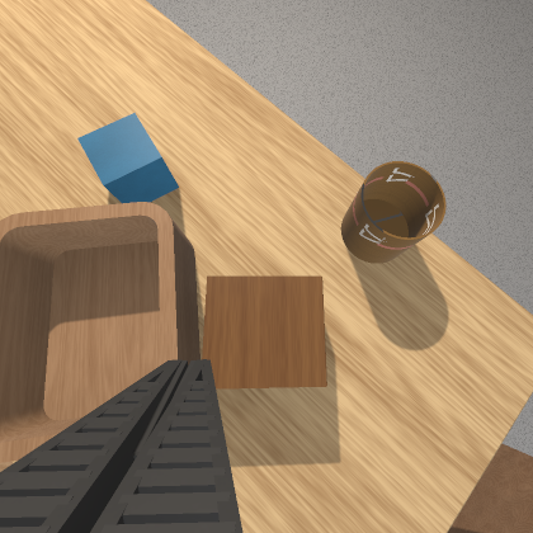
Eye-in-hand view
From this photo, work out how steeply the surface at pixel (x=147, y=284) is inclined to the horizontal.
0°
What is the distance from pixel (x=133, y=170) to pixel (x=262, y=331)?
136 mm
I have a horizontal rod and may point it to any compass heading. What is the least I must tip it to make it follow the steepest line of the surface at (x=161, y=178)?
90°
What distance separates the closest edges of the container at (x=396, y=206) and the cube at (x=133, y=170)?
134 mm
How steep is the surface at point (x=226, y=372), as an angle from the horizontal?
0°
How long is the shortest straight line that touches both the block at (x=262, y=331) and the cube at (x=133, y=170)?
89 mm
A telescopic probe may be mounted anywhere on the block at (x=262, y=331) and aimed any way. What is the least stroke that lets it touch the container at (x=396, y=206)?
42 mm
